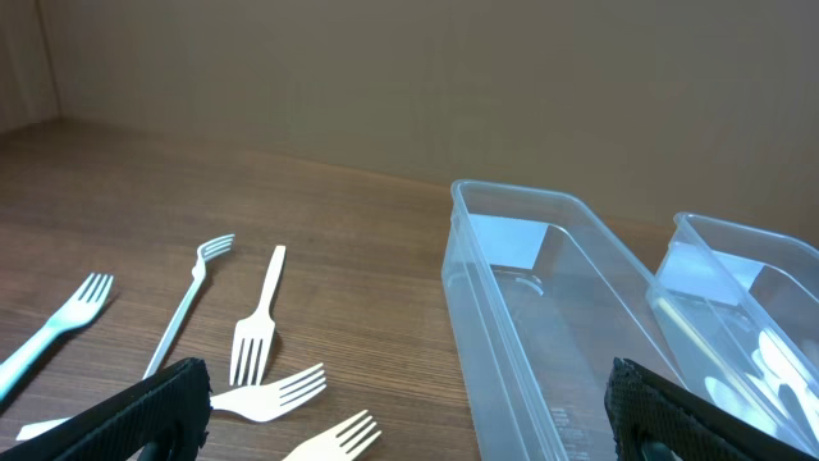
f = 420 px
Question: I want to know the distance between the gripper fingertips and the long fork near x=83, y=305.
[1] 622 mm
[2] 326 mm
[3] 171 mm
Answer: [2] 326 mm

Question: how much further forward from fingertips to the pale utensil near x=254, y=327
[1] 630 mm
[2] 181 mm
[3] 1175 mm
[4] 338 mm
Answer: [2] 181 mm

Question: gripper has to go right for the pale utensil near x=254, y=327?
[1] Yes
[2] No
Answer: [2] No

